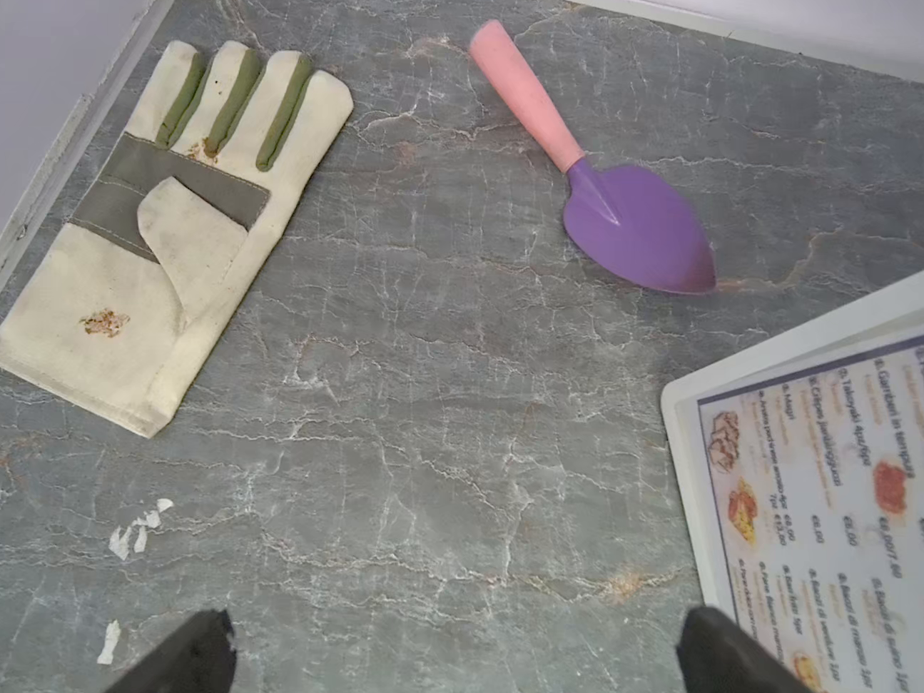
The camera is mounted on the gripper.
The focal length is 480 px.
Turn this photo 90° to the right: does the pink handle end up above or below the cream work glove? -> Below.
Turn this photo 90° to the right: does the cream work glove end up above or below the pink handle? -> Above.
If the photo is rotated 90 degrees clockwise, which ends up farther left: the cream work glove or the pink handle? -> The cream work glove.
